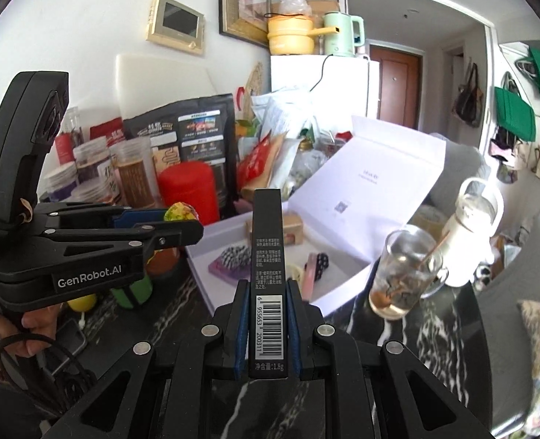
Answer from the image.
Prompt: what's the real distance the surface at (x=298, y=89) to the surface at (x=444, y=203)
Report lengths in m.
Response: 0.546 metres.

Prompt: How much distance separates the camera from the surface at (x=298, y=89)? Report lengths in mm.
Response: 574 millimetres.

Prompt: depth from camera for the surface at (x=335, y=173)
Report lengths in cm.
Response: 43.5 centimetres.

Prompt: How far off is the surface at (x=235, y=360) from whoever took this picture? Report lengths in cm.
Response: 6.5 centimetres.

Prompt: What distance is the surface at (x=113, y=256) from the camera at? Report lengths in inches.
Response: 3.2 inches.

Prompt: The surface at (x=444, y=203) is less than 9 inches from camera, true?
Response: No.

